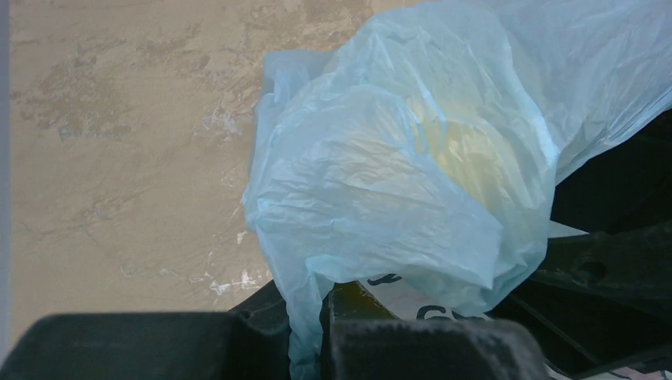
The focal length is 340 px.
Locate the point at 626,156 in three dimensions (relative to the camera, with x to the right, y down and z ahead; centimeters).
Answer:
(11.2, -1.4, 13.2)

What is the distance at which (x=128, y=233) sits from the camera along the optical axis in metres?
0.317

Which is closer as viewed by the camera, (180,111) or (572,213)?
(572,213)

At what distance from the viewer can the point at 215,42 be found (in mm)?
362

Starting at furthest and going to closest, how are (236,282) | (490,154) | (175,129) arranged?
(175,129), (236,282), (490,154)

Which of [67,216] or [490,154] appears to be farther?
[67,216]

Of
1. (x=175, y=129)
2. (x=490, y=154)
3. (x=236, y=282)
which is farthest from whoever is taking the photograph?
(x=175, y=129)

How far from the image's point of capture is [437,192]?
0.121 m

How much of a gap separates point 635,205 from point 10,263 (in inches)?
18.41

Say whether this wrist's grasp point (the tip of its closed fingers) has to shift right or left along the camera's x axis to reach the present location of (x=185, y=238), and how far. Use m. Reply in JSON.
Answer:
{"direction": "left", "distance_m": 0.137}

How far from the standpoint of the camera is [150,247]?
31.4cm

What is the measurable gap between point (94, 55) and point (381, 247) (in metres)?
0.407

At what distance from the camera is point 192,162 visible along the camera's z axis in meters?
0.332

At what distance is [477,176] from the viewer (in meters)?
0.127

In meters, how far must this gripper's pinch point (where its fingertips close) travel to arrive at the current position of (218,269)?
0.196

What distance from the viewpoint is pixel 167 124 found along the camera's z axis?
34.1 cm

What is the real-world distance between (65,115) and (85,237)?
132mm

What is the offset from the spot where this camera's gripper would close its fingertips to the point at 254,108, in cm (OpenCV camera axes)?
(-7.9, -11.0, 19.5)

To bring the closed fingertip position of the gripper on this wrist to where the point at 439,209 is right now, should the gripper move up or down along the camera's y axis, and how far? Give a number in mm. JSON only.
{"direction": "up", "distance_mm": 18}

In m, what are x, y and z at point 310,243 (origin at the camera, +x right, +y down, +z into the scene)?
(-0.011, 0.017, 0.116)

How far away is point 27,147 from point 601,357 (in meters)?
0.475

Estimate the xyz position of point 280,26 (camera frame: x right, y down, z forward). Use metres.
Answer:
(-0.065, -0.179, 0.365)

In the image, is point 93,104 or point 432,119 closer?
point 432,119

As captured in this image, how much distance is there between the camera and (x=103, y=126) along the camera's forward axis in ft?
1.123

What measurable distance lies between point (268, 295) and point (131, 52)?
0.385 metres

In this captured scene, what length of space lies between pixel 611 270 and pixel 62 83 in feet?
1.553

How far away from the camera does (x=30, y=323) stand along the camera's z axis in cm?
30.1
